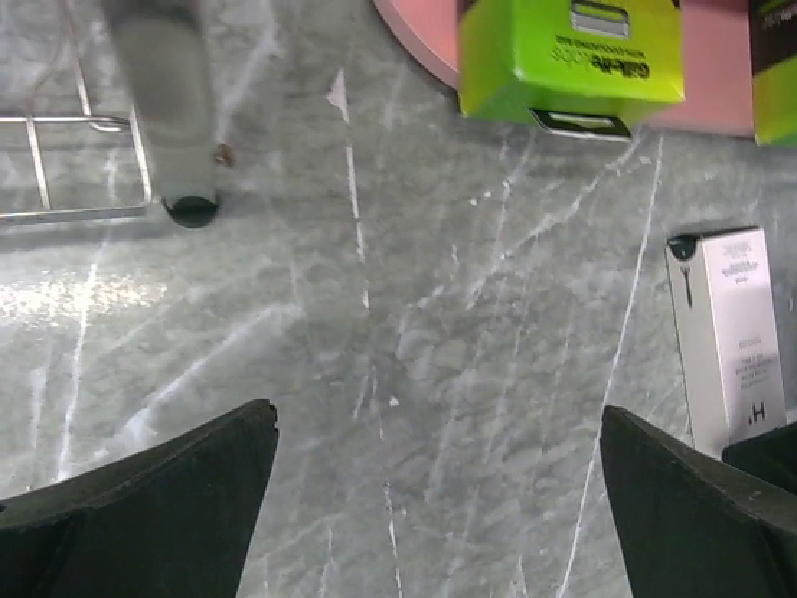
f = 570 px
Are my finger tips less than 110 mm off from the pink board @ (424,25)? no
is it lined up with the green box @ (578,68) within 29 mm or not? no
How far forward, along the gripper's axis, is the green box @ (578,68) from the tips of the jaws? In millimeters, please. Close to 176 mm.
